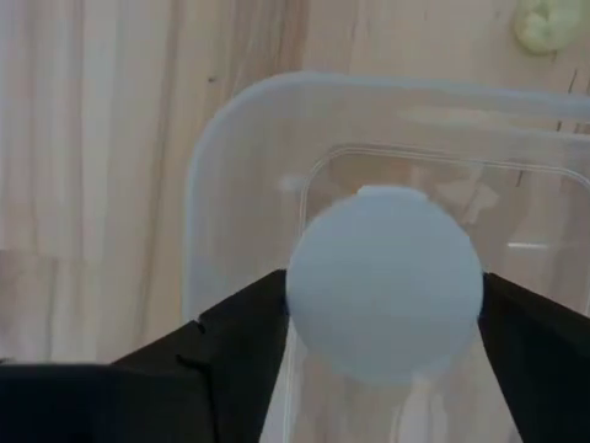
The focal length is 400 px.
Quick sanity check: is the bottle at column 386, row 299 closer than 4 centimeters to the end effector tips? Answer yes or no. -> yes
